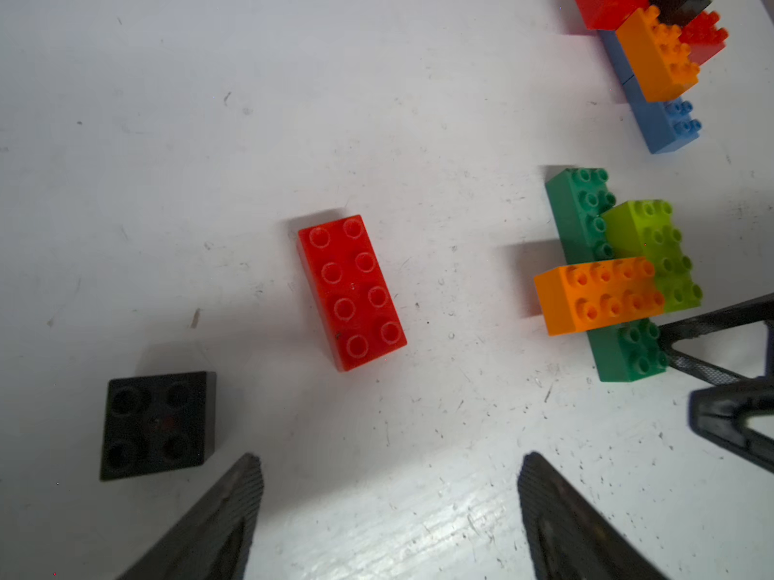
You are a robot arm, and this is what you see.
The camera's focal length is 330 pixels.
Query: Which is the closer of the red lego brick at [360, 319] and the lime brick at [640, 230] to the gripper's fingertips?
Result: red lego brick
Query: Please say which is closer to the gripper's fingertips: the square black brick at [160, 412] or the orange brick at [595, 295].
Result: square black brick
